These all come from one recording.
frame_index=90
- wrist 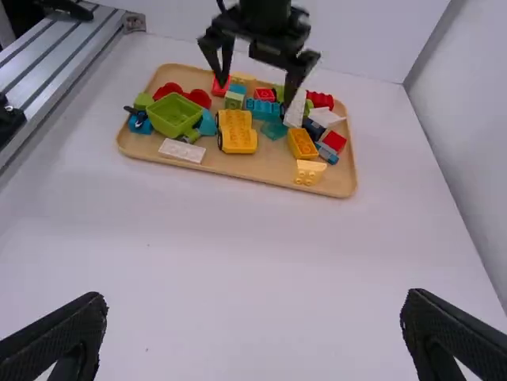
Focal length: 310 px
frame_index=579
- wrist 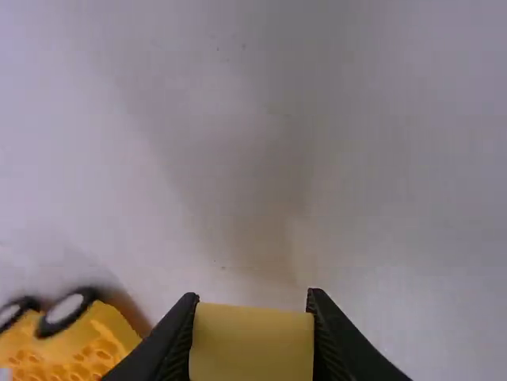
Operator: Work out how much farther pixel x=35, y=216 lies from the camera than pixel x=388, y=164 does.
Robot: 4.4cm
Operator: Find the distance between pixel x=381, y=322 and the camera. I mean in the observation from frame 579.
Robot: 12.8cm
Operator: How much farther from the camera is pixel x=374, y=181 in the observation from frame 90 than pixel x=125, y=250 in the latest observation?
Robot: 38.8cm
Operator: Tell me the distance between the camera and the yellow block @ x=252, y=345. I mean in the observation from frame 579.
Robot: 8.0cm
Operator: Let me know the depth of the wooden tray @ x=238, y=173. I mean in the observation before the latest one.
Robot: 46.4cm
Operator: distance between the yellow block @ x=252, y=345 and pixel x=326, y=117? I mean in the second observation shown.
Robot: 6.6cm
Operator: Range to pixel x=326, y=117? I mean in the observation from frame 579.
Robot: 9.1cm
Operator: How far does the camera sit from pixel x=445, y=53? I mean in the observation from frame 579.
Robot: 7.7cm
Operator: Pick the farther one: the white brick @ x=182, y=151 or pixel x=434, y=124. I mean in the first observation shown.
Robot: pixel x=434, y=124
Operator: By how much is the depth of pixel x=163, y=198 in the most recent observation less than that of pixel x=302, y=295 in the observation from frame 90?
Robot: 25.5cm
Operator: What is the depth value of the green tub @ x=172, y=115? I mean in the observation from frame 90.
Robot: 49.6cm
